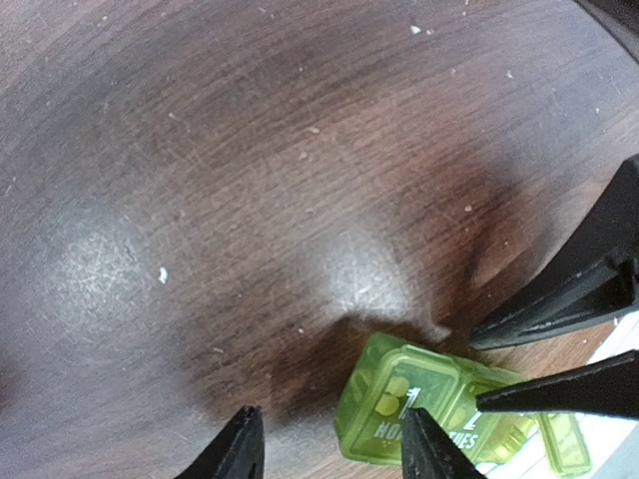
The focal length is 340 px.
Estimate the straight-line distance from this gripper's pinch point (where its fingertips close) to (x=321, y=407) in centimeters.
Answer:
2.1

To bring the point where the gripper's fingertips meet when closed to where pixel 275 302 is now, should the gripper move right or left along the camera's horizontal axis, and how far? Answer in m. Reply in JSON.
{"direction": "left", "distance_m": 0.018}

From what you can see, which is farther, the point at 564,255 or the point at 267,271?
the point at 267,271

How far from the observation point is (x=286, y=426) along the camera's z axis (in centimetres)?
11.2

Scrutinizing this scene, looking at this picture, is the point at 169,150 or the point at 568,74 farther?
the point at 568,74

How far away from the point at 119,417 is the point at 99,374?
1.9 centimetres

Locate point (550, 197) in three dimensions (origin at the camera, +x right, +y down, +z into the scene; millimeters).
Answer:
(96, -23, 123)

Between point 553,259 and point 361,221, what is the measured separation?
2.40 inches

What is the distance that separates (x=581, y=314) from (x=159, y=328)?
0.472ft

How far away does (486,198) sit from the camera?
11.6cm

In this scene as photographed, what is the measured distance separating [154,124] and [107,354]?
79 mm

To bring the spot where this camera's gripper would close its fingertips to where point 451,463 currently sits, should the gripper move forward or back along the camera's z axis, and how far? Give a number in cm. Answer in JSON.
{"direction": "back", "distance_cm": 3.2}

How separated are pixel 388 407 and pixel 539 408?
4.4 cm

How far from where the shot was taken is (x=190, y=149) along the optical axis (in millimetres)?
94

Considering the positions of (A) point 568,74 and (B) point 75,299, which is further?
(A) point 568,74

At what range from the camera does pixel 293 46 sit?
9.5 centimetres

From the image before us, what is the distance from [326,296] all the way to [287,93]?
0.066 m

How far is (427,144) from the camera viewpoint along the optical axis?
10.8 centimetres

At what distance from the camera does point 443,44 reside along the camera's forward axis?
0.343ft

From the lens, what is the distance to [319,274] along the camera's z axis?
4.20 inches

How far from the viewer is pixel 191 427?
0.105 m

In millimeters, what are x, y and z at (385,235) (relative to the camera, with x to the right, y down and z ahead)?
(19, -5, 109)

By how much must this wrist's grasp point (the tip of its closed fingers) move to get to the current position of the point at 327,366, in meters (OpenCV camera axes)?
(-0.001, -0.013, 0.018)

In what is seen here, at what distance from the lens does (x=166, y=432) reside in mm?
103

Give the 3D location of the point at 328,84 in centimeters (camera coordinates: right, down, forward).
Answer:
(0.0, -5.3, 9.9)
